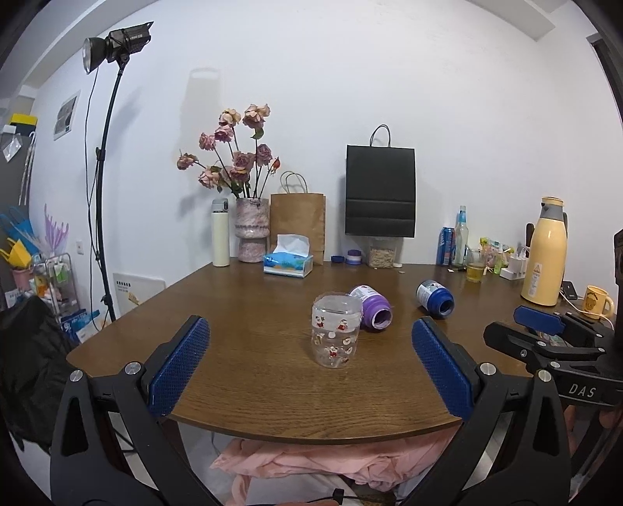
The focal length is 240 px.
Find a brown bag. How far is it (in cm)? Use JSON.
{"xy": [295, 213], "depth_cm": 89.8}
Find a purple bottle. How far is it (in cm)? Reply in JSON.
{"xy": [377, 310], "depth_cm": 38.8}
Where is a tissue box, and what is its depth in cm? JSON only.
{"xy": [284, 264], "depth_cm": 72.8}
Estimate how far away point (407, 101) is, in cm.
84.8
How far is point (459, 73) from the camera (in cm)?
79.2
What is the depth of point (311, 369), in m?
0.302
